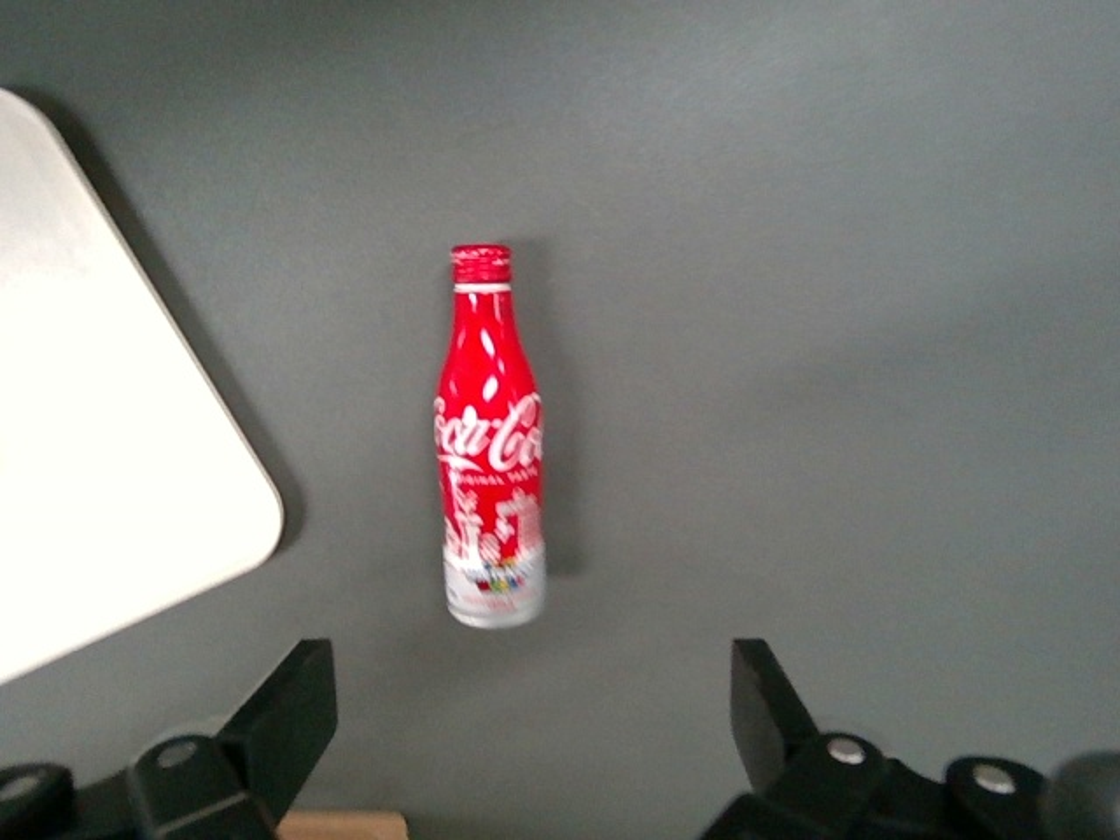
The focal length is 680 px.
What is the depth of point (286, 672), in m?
0.124
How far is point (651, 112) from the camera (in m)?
0.327
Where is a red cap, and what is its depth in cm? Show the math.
Position in the image: (476, 263)
Endpoints: (452, 263), (510, 263)
Apparent size = 510 − 452 = 58 px
Real size ≈ 2.6 cm
Depth = focal length × real size / apparent size = 680 × 2.6 / 58 = 30.5 cm
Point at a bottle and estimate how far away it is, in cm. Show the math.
Position in the image: (487, 401)
Endpoints: (484, 244), (492, 627)
Apparent size = √((492 − 484)² + (627 − 244)²) = 383 px
Real size ≈ 18.6 cm
Depth = focal length × real size / apparent size = 680 × 18.6 / 383 = 33.0 cm
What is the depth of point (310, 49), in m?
0.319
